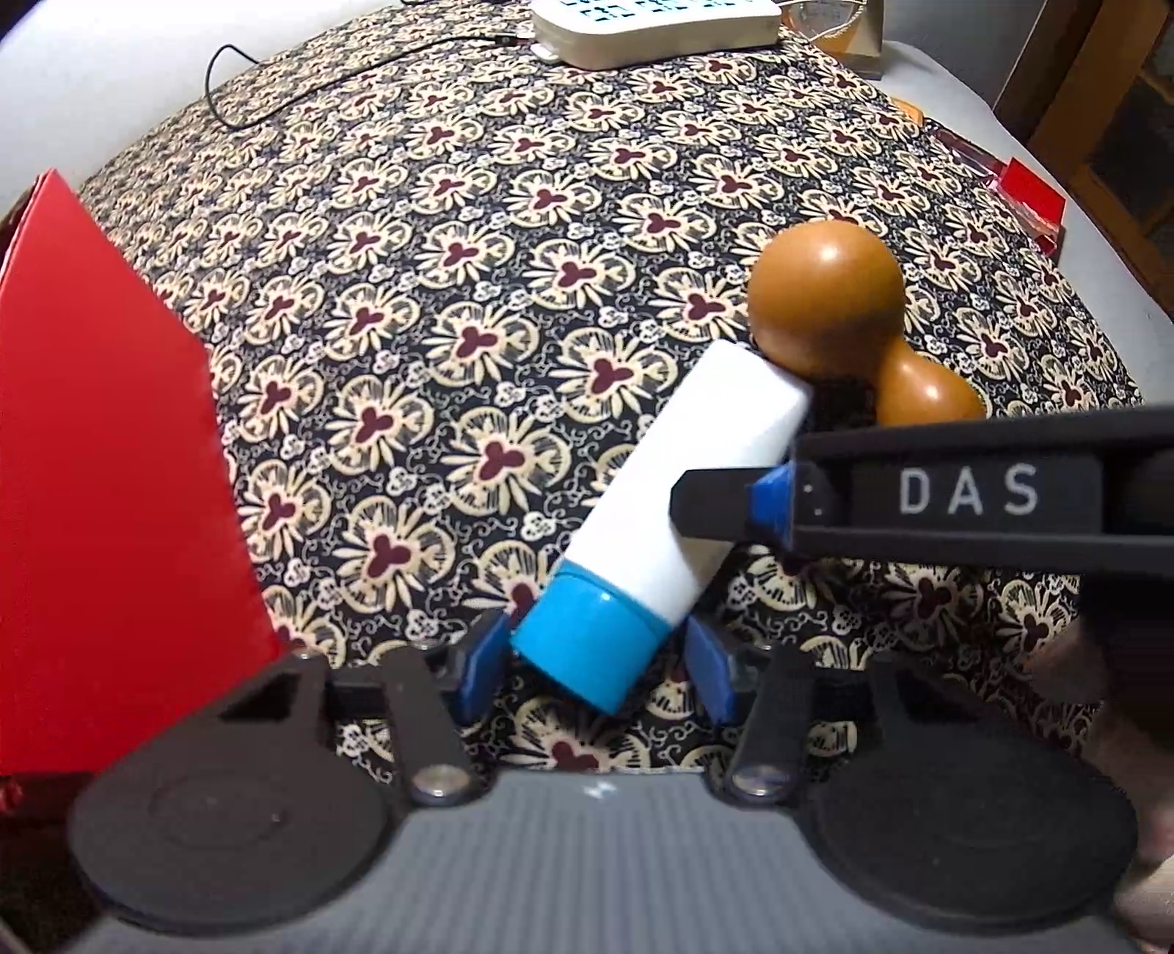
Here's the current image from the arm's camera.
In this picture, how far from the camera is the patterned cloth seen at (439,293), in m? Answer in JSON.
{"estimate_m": 0.204}
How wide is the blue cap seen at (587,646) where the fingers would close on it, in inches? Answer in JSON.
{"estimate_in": 1.3}
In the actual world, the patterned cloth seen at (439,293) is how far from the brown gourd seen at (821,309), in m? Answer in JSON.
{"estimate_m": 0.145}
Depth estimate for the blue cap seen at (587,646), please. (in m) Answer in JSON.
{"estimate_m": 0.130}
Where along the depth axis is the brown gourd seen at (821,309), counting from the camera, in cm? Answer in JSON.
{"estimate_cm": 14.5}
